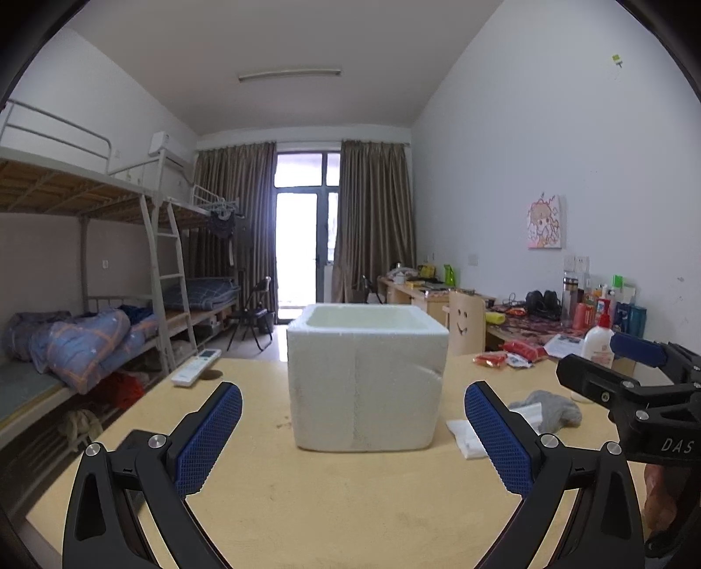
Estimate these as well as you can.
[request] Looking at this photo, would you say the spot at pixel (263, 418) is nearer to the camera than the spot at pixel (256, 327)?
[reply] Yes
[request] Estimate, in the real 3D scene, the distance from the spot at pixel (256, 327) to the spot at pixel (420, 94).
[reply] 373cm
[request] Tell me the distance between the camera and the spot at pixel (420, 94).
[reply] 258cm
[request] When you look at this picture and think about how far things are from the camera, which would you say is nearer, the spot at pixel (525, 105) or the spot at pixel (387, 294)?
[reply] The spot at pixel (525, 105)
